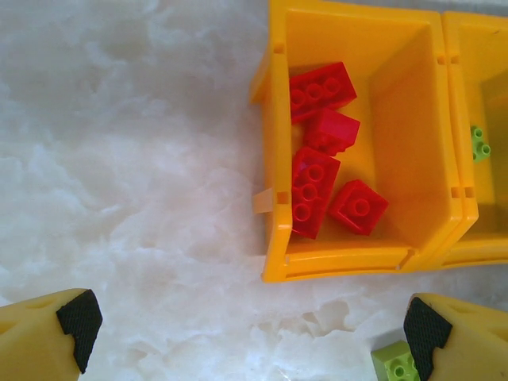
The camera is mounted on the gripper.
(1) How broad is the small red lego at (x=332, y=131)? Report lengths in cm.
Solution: roughly 3.8 cm
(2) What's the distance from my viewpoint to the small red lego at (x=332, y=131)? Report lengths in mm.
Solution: roughly 235 mm
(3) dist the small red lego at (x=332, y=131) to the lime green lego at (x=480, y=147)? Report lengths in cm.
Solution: roughly 15.0 cm
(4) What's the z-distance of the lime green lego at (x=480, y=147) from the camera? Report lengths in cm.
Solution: roughly 27.6 cm
